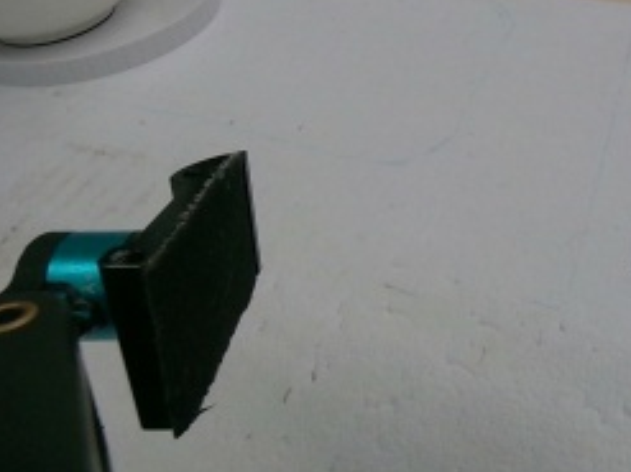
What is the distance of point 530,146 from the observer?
25.0cm

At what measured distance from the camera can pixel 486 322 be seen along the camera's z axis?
0.192m

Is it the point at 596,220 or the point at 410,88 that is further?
the point at 410,88

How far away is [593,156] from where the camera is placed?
0.239 meters

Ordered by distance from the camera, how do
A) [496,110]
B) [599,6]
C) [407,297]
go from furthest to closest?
[599,6]
[496,110]
[407,297]

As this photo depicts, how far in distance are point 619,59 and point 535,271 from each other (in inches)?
6.53

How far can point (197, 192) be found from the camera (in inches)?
3.80

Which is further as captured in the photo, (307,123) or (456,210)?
(307,123)

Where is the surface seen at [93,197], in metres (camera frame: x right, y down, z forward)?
(-0.101, -0.018, 0.274)

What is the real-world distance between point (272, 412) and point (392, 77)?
0.651 feet

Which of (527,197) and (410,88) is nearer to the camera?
(527,197)

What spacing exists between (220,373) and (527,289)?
113mm

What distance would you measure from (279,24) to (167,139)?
126 mm

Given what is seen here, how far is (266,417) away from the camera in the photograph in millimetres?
184

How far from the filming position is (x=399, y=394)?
0.180 m

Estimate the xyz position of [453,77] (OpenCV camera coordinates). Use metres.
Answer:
(0.077, -0.088, 0.299)

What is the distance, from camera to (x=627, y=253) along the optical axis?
0.200 meters

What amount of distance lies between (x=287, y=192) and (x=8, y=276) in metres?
0.117

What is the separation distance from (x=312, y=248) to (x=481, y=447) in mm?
102

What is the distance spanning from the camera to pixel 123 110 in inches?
12.67

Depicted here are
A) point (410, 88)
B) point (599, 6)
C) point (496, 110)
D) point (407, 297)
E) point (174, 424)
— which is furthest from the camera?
point (599, 6)

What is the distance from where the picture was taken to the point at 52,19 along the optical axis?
13.36 inches

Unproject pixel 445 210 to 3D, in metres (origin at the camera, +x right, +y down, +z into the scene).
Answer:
(0.056, -0.011, 0.231)
